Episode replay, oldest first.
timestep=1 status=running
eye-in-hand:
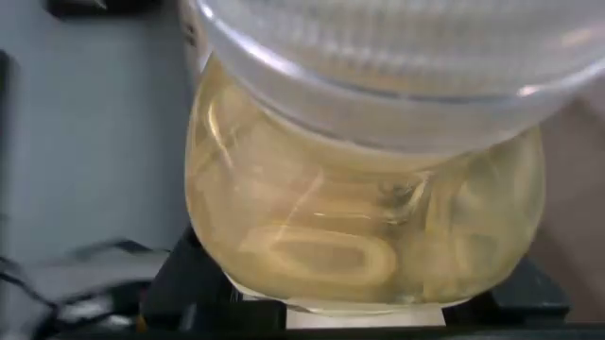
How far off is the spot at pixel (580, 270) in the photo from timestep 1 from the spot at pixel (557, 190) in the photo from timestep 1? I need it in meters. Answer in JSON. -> {"value_m": 0.109}
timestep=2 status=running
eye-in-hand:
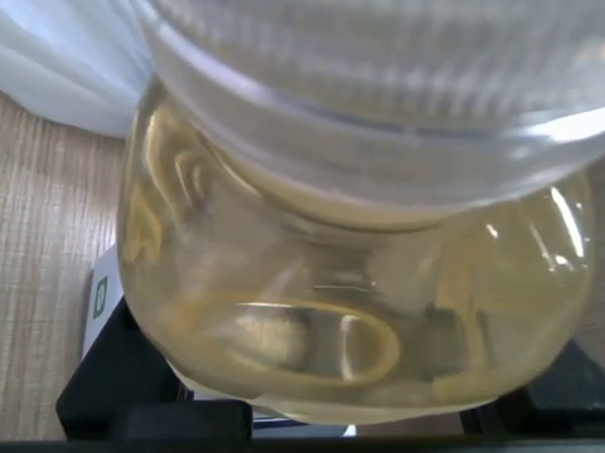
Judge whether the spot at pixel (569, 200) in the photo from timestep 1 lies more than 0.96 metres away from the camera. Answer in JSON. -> {"value": false}
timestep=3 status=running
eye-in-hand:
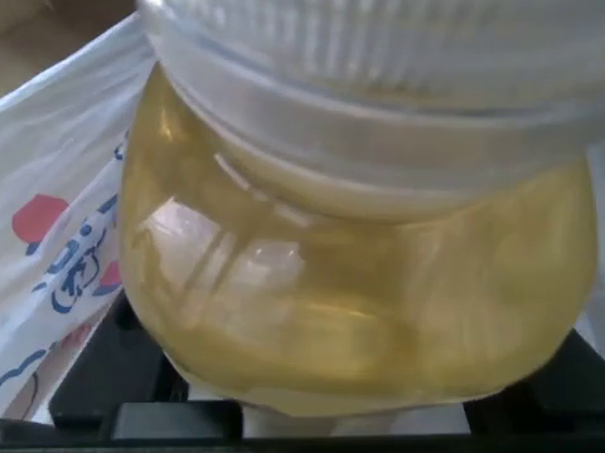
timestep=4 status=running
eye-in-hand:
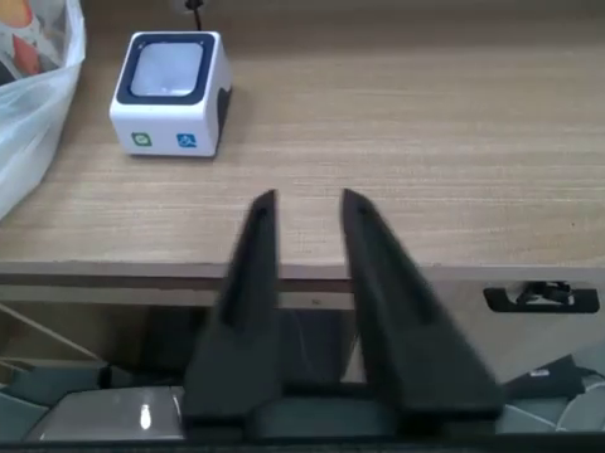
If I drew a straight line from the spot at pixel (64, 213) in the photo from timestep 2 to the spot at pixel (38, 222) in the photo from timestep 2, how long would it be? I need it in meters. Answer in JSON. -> {"value_m": 0.013}
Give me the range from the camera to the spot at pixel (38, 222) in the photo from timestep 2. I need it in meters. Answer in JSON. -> {"value_m": 0.182}
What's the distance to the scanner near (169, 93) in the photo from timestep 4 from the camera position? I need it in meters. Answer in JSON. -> {"value_m": 0.354}
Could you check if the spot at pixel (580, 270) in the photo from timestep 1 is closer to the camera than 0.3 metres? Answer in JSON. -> {"value": false}
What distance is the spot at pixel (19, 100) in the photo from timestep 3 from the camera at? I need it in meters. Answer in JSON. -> {"value_m": 0.145}
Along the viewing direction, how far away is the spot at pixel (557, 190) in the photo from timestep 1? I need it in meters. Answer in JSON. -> {"value_m": 0.429}
